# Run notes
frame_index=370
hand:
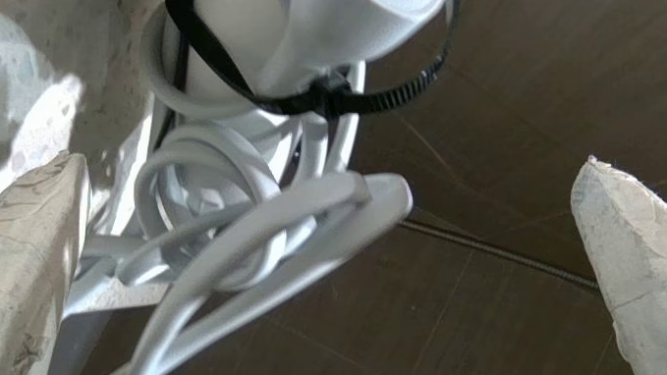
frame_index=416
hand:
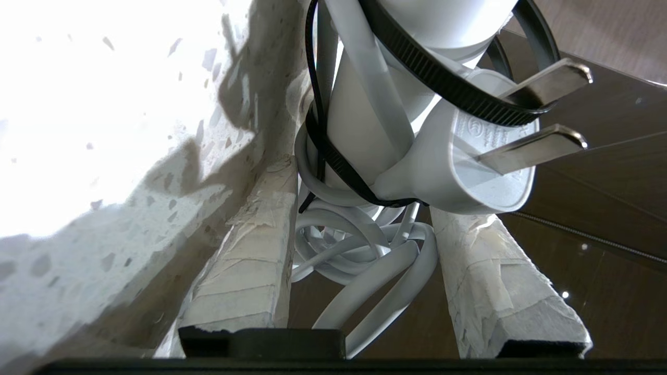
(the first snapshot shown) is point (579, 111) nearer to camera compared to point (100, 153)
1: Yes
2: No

2

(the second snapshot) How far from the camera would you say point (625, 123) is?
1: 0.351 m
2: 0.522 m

1

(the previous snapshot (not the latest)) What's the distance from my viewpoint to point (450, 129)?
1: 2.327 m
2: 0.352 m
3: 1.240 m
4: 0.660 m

4

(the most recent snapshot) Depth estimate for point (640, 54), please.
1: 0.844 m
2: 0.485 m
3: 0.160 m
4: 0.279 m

4

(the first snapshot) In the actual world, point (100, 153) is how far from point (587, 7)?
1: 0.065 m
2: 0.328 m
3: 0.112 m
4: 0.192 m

2

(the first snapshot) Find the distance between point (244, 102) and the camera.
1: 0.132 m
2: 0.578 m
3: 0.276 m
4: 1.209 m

1

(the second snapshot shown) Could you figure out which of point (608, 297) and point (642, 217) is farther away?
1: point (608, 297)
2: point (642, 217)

1

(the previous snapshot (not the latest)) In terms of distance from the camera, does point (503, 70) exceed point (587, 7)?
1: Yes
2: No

1

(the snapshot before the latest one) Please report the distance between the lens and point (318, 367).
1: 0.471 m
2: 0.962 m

2

